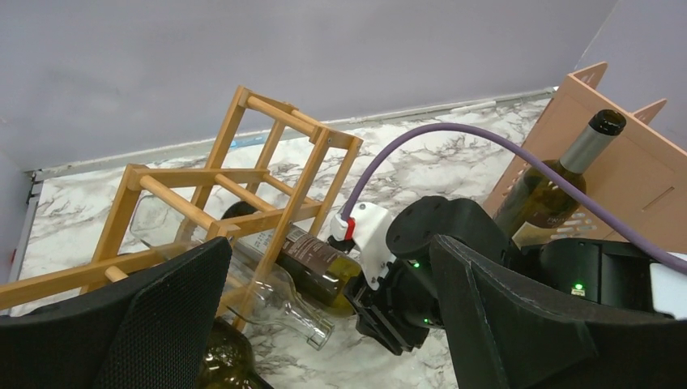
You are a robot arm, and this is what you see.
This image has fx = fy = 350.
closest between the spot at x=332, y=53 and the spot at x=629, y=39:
the spot at x=332, y=53
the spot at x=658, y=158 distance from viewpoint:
36 centimetres
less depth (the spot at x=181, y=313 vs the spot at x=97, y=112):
the spot at x=181, y=313
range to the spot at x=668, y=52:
67 centimetres
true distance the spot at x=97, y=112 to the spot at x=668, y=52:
105 centimetres
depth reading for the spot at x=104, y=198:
59 centimetres
